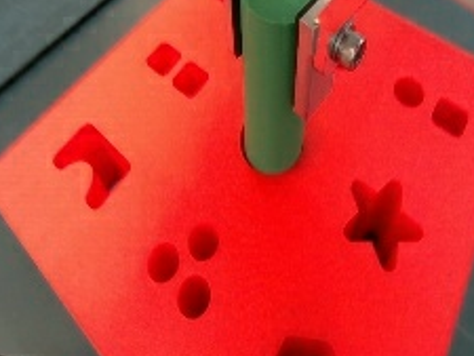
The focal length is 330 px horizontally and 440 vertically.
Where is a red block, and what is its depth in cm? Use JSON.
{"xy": [192, 272], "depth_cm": 15.2}
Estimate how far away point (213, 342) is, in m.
0.138
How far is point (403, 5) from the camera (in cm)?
30.5
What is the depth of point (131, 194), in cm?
17.1
